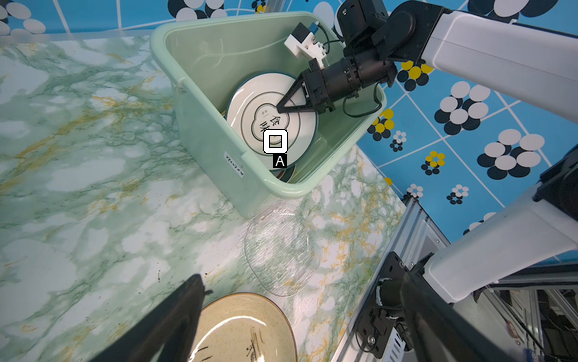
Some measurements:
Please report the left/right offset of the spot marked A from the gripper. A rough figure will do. left by 5 centimetres
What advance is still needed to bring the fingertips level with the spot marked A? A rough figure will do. 31 centimetres
